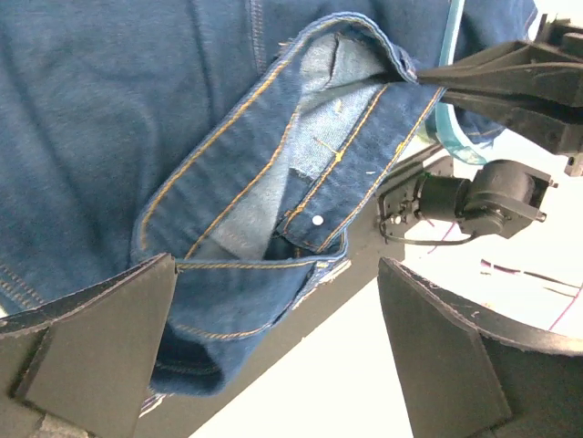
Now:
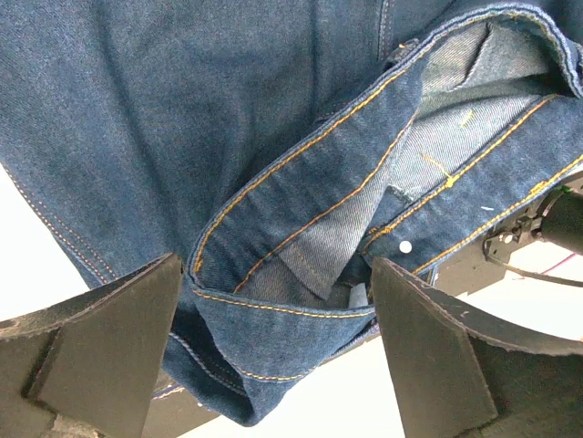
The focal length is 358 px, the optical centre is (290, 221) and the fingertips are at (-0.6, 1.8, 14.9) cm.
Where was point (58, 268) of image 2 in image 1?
out of view
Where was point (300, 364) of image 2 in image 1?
[257, 316]
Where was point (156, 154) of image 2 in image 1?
[70, 168]
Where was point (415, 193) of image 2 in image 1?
[315, 173]
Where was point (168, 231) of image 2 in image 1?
[92, 240]
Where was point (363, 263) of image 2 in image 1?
[286, 243]
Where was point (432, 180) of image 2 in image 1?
[325, 159]
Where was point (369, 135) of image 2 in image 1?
[270, 115]
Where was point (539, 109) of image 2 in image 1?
[384, 92]
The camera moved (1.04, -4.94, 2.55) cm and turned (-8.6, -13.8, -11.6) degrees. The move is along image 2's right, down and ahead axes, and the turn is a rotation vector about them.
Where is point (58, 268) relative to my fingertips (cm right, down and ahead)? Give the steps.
Match in image 1: out of view, so can't triangulate
Depth by eye ≈ 21.1 cm
Right of the camera = (x − centre x) × depth ÷ focal length = (58 − 290) × 21.1 ÷ 358 = -13.7 cm
Down from the camera = (y − centre y) × depth ÷ focal length = (268 − 221) × 21.1 ÷ 358 = 2.8 cm
From the fingertips = (right, down, depth) − fingertips = (-13.7, 2.8, 21.1) − (-0.6, 1.8, 14.9) = (-13.1, 1.0, 6.2) cm
Would the fingertips close on that exact spot? no
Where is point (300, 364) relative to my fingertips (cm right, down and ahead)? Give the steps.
Match in image 1: (257, 316)
Lens distortion: small
Corrected for the turn = (257, 316) rotated by (8.6, 13.8, 11.6) degrees = (330, 261)
Disparity in y = 261 − 364 = -103 px
Pixels from centre = 261 − 221 = 40 px
Depth = (focal length × move down − pixels from centre × move ahead) ÷ disparity = (358 × (-4.94) − 40 × 2.55) ÷ (-103) = (-1768.52 − 102) ÷ (-103) = -1870.52 ÷ (-103) = 18.2 cm
Right of the camera = (x − centre x) × depth ÷ focal length = (300 − 290) × 18.2 ÷ 358 = 0.5 cm
Down from the camera = (y − centre y) × depth ÷ focal length = (364 − 221) × 18.2 ÷ 358 = 7.3 cm
From the fingertips = (right, down, depth) − fingertips = (0.5, 7.3, 18.2) − (-0.6, 1.8, 14.9) = (1.1, 5.5, 3.3) cm
Would the fingertips close on that exact spot? no
